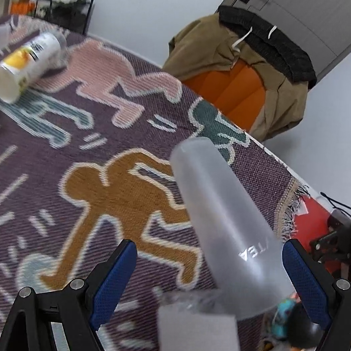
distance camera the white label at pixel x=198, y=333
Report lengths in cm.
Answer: 11.3
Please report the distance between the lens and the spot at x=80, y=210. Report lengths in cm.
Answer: 18.8
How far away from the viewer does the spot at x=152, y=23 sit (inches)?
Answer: 50.0
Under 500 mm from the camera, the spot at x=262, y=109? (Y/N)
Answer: N.
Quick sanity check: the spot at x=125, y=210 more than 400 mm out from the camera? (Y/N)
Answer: N.
